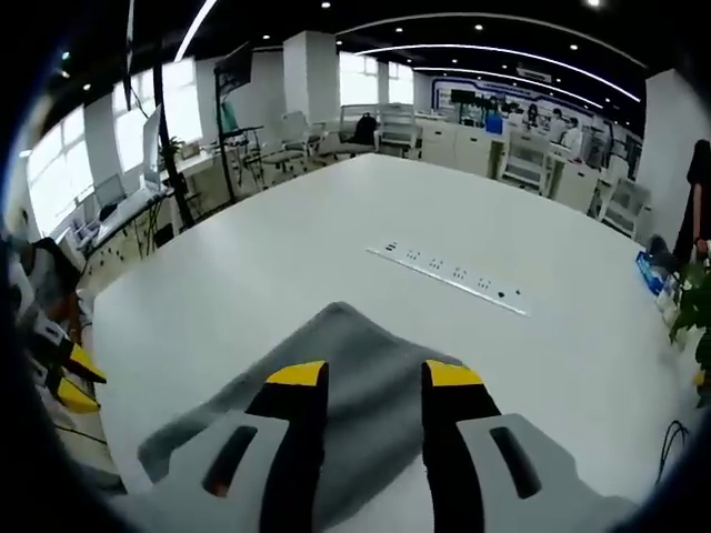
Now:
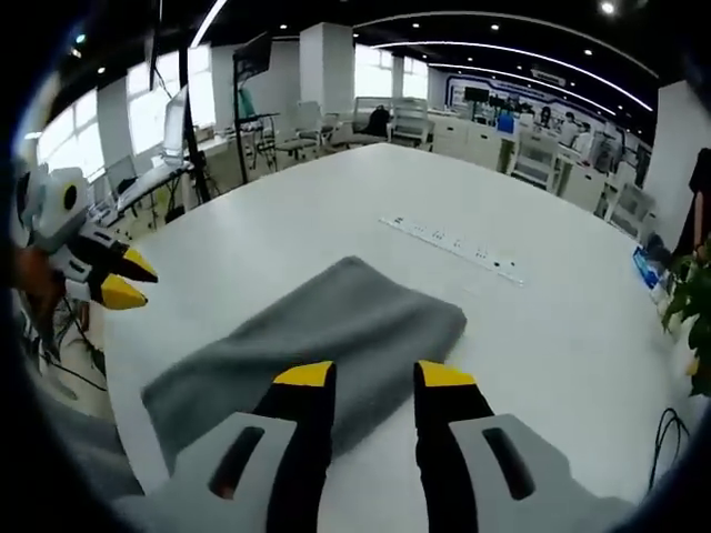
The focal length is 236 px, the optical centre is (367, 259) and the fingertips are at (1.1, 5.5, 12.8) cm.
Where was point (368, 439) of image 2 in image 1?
[370, 503]
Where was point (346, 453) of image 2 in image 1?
[352, 516]
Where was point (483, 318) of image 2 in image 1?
[490, 358]
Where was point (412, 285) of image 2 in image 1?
[407, 334]
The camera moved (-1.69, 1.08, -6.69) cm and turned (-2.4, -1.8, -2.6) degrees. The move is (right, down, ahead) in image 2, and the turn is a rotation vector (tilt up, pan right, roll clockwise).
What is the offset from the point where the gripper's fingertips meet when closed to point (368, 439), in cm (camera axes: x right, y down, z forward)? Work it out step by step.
In image 1: (370, 503)
Lens distortion: too large to triangulate
Depth ~ 19.2 cm
Right of the camera ~ 0.1 cm
Down from the camera ~ 18.7 cm
From the fingertips = (right, down, depth) - fingertips = (0.1, 18.7, 19.2) - (1.1, 5.5, 12.8) = (-1.0, 13.2, 6.4) cm
Between the fingers? no
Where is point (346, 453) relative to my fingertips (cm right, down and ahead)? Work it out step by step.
In image 1: (352, 516)
Lens distortion: too large to triangulate
Depth ~ 17.9 cm
Right of the camera ~ -2.1 cm
Down from the camera ~ 19.8 cm
From the fingertips = (right, down, depth) - fingertips = (-2.1, 19.8, 17.9) - (1.1, 5.5, 12.8) = (-3.2, 14.3, 5.1) cm
Between the fingers? no
